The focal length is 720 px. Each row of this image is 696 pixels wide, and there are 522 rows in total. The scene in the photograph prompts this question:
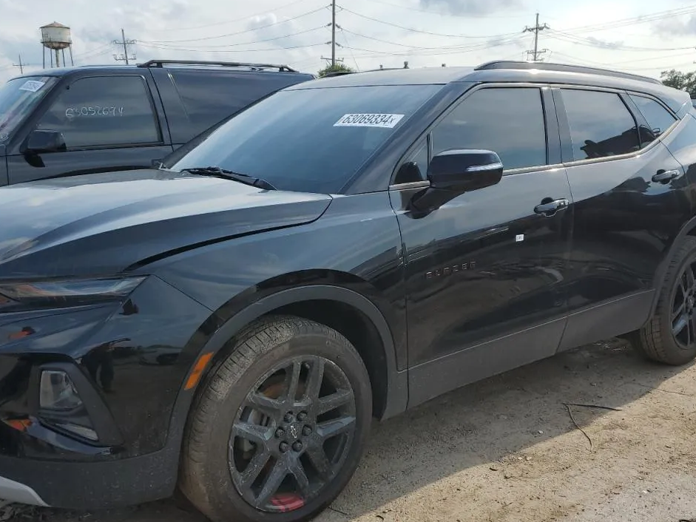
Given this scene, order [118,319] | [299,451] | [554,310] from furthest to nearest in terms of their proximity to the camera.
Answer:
[554,310], [299,451], [118,319]

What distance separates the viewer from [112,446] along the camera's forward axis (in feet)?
7.82

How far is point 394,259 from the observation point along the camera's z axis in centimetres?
305

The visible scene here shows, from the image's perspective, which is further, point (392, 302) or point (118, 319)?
point (392, 302)

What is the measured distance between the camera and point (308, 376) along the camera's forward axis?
284cm

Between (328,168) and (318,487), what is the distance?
138 cm

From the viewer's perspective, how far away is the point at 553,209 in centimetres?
374

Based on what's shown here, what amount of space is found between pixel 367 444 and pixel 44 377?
4.81 ft

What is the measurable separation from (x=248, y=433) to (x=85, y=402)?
0.63 meters

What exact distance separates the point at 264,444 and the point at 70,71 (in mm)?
4381

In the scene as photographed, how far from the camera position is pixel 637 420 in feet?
13.3

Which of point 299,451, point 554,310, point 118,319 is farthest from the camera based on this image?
point 554,310

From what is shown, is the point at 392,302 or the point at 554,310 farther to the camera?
the point at 554,310

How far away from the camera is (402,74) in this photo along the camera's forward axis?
12.9 feet

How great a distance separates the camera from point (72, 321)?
7.67ft

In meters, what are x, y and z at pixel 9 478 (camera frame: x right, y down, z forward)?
(-1.15, 0.74, 2.39)

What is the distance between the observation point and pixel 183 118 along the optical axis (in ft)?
20.7

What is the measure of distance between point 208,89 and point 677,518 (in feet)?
16.6

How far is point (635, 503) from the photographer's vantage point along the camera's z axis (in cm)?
316

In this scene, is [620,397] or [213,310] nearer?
[213,310]

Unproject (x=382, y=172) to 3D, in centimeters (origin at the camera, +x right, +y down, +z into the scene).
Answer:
(15, -38, 315)

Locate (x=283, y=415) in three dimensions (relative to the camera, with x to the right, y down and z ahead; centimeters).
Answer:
(-25, 60, 277)

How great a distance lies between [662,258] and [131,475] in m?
3.46
